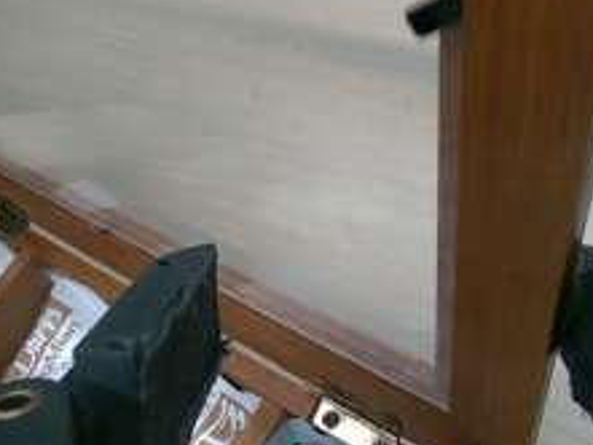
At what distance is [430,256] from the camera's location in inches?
3.55

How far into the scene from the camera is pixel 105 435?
6.6cm

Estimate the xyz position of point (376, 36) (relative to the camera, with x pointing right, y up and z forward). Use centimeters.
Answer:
(1.0, 2.4, 7.5)

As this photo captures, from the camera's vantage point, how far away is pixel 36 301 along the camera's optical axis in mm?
234

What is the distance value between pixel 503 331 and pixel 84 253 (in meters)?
0.176

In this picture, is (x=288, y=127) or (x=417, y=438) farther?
(x=417, y=438)

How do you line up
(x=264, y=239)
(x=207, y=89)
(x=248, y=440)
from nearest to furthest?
(x=207, y=89) → (x=264, y=239) → (x=248, y=440)

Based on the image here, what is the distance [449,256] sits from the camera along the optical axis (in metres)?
0.087

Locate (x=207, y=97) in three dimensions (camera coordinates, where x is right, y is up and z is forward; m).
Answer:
(-0.016, 0.023, 0.110)

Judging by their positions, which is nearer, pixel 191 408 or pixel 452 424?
pixel 191 408

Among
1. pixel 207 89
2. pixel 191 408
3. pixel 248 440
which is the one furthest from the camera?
pixel 248 440

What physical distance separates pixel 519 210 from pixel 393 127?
0.069 feet

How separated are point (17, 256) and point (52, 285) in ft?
0.055

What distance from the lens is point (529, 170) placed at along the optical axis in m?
0.067

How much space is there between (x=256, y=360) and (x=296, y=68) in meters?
0.104

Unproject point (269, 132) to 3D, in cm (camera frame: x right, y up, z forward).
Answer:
(-0.4, 1.5, 10.2)

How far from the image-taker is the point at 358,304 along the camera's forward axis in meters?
0.118

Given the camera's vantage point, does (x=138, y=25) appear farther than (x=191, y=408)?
Yes

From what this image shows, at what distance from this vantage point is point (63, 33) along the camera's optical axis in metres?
0.149

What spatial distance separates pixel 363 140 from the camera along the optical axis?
8.7cm

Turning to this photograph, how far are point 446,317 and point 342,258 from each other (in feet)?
0.076

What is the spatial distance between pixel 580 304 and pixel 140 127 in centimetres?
10.9

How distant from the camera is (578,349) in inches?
3.23
